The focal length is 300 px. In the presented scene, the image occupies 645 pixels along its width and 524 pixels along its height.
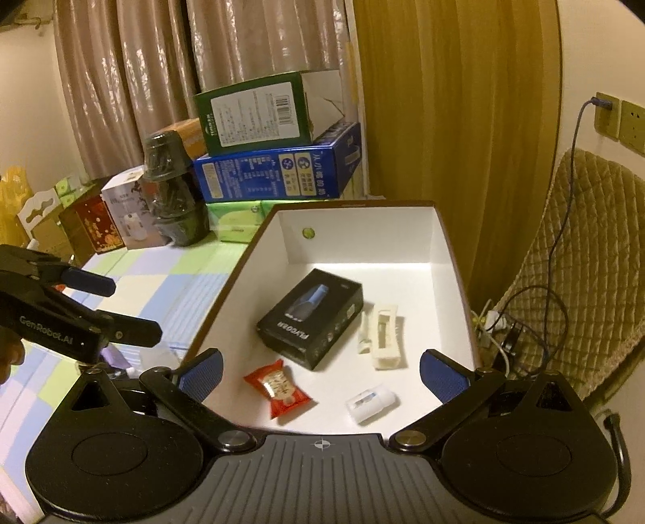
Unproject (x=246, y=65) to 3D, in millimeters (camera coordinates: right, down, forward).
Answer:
(-367, -1052, 1175)

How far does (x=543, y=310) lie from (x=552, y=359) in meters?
0.12

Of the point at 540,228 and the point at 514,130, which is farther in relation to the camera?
the point at 540,228

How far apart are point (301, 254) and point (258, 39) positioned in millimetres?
1295

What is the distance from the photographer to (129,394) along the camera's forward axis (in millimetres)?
73

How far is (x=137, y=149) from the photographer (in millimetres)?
1419

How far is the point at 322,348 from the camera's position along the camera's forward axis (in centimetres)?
36.2

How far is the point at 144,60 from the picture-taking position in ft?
3.63

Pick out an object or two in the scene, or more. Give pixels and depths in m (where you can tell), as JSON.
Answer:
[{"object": "white clip", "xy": [384, 336], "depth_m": 0.351}, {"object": "red snack packet", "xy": [278, 386], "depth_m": 0.315}, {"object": "small white bottle", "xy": [371, 402], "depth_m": 0.288}, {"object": "plugged-in cable", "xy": [572, 175]}, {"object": "black FLYCO carton", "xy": [310, 319], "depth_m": 0.363}]

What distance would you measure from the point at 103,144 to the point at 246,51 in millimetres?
1141

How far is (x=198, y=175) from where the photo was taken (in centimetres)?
53.6

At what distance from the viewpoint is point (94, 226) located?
62.6cm

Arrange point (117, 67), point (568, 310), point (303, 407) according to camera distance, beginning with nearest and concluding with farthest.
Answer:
point (303, 407) → point (568, 310) → point (117, 67)

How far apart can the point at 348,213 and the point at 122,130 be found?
66.76 inches

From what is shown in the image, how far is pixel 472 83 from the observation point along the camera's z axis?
501 mm

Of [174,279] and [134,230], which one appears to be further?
[134,230]

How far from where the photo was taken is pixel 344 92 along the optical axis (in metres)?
0.60

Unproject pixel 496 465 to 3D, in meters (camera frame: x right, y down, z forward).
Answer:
(0.035, 0.037, 0.044)
